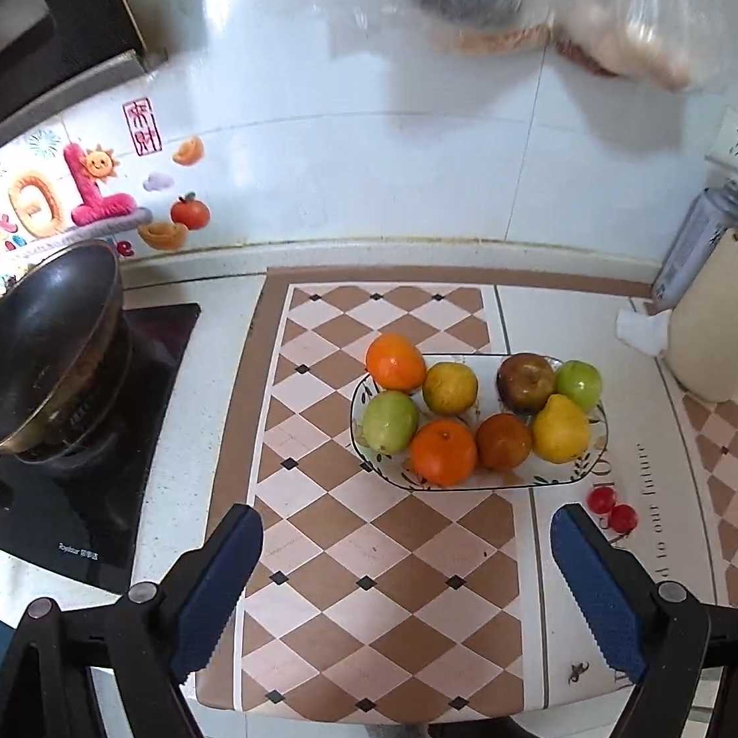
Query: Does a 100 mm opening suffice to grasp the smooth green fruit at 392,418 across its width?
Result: Yes.
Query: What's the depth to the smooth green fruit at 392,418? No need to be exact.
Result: Its depth is about 376 mm.
